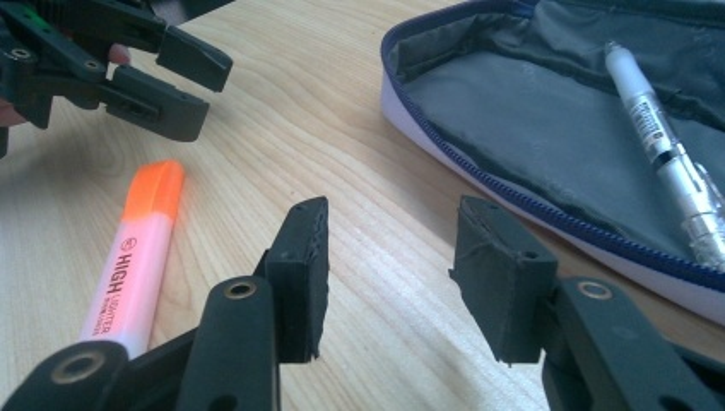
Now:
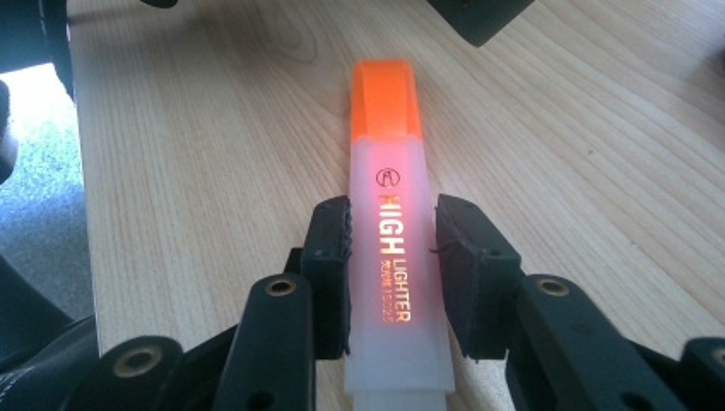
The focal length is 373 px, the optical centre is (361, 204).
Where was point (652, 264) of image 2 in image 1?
hidden
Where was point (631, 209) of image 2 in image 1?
hidden
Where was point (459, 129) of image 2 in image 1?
[210, 198]
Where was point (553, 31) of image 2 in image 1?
[289, 113]
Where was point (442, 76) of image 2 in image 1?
[207, 163]
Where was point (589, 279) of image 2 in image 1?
hidden
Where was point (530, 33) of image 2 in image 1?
[274, 118]
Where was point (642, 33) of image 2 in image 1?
[347, 102]
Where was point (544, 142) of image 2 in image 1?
[264, 194]
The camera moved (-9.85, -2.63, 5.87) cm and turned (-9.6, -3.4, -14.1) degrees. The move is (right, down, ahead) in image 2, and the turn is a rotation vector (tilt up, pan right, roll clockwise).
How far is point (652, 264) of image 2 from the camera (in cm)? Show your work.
In image 1: hidden, so can't triangulate
Estimated depth ~ 10.8 cm
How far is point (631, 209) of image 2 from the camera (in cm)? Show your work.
In image 1: hidden, so can't triangulate
Estimated depth ~ 11.8 cm
